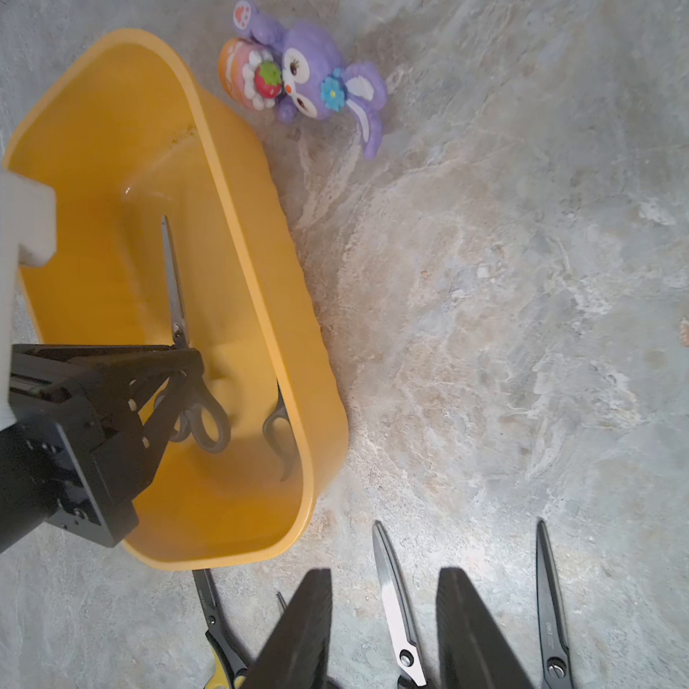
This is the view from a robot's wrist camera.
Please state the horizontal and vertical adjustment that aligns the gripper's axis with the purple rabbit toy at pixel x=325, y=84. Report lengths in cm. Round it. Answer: left: 3, up: 12
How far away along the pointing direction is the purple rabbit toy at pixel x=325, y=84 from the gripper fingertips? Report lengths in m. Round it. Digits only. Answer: 0.16
